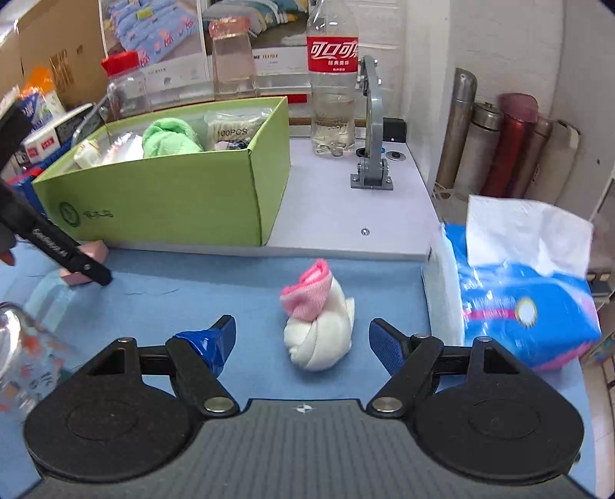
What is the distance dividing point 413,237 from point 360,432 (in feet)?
0.718

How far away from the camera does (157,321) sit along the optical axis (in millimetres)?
203

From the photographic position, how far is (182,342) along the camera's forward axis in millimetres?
86

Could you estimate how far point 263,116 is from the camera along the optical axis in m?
0.290

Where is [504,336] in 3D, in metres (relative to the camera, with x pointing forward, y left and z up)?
(0.125, -0.108, -0.046)

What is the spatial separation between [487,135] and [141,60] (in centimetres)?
61.4

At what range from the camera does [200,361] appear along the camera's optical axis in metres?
0.075

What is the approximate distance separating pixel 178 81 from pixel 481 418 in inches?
21.45

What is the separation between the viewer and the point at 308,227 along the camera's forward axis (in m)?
0.257

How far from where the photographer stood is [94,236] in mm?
248

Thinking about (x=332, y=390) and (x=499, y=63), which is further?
(x=499, y=63)

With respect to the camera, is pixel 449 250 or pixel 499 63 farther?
pixel 499 63

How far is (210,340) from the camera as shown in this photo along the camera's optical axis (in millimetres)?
97

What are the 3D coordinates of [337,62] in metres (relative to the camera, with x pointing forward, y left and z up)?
(0.264, -0.034, 0.209)

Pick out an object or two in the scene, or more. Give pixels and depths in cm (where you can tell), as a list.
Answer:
- rolled pink-and-white sock (317, 323): 16.9 cm
- sponge (94, 251)
- blue tissue pack (527, 307): 12.8 cm
- glass jar (23, 357)
- green cardboard box (173, 200): 20.7 cm
- cola bottle (333, 77): 28.0 cm

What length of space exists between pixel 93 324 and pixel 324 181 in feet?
0.917

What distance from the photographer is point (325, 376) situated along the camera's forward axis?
17.3cm

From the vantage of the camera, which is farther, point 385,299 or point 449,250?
point 385,299
